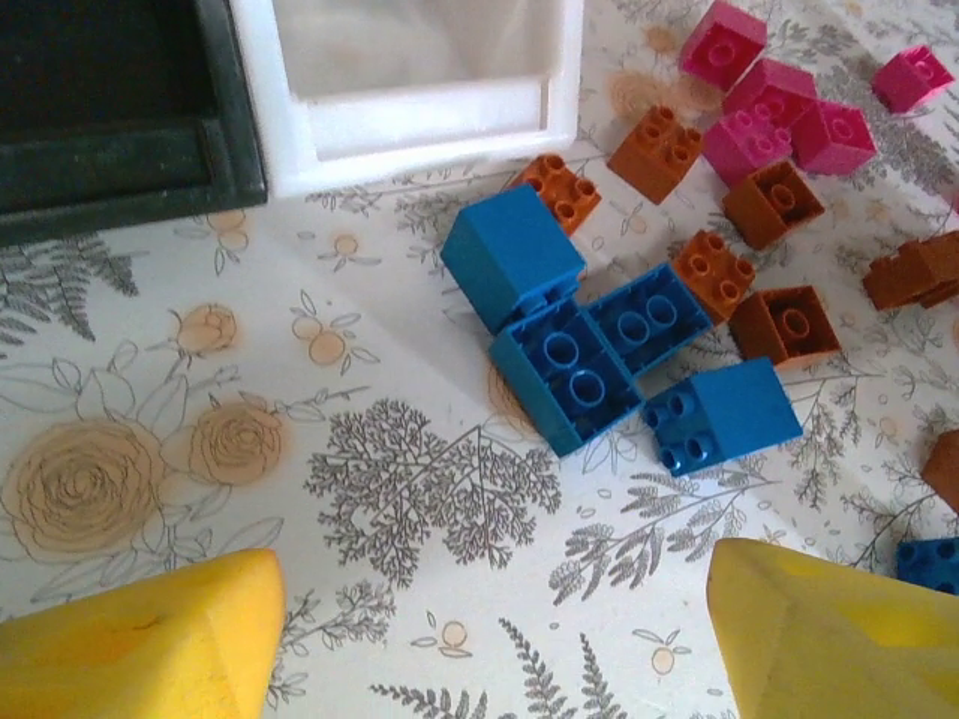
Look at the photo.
Operator: If the aim is to nudge the blue brick at pixel (514,262) so it ends up nearer the long blue lego at pixel (727,412), should the gripper contact the blue brick at pixel (514,262) on its left or right side from the camera's perspective?
A: left B: right
Robot: A: left
Operator: For a person standing opposite the camera and facing it, which side of the blue brick at pixel (514,262) is the long blue lego at pixel (727,412) on from their point of view, right or left?
A: right B: left
Robot: B: left
Operator: Moving the brown-orange lego at pixel (657,153) away from the photo's centre by pushing: which side is the pusher on, right or left?
A: left B: right
Robot: A: left
